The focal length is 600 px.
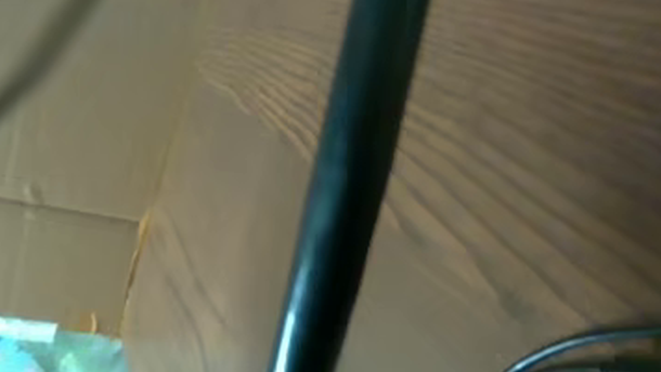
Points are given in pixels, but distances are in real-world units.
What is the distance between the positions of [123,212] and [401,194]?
0.638 metres

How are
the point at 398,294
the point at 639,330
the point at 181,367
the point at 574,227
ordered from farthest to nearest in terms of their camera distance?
the point at 181,367 → the point at 398,294 → the point at 574,227 → the point at 639,330

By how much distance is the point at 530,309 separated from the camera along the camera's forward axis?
27.8 cm

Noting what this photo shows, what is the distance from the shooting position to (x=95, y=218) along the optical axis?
884 mm

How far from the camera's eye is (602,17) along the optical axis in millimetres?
283

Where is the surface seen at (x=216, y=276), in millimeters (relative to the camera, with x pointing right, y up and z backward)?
(-118, -93, -612)

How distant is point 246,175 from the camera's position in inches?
23.62

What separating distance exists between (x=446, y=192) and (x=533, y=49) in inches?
3.20

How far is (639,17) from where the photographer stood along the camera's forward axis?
10.55 inches

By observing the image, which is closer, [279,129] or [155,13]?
[279,129]

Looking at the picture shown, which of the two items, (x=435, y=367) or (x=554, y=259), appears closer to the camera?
(x=554, y=259)

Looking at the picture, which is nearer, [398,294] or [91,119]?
[398,294]

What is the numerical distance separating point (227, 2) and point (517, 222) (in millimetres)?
570

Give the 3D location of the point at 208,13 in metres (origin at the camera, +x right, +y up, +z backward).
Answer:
(-0.168, 0.235, -0.833)

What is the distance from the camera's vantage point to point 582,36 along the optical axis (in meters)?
0.289

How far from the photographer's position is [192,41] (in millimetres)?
856

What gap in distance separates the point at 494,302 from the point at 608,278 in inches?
2.24

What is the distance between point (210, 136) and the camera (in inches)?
28.38

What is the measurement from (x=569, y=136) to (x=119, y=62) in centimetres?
68.5

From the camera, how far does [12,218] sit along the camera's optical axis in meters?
0.828

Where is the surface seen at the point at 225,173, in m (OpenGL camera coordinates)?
(-0.114, 0.013, -0.650)

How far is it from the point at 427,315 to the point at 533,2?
0.534 feet

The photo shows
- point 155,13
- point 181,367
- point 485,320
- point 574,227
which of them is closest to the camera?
point 574,227
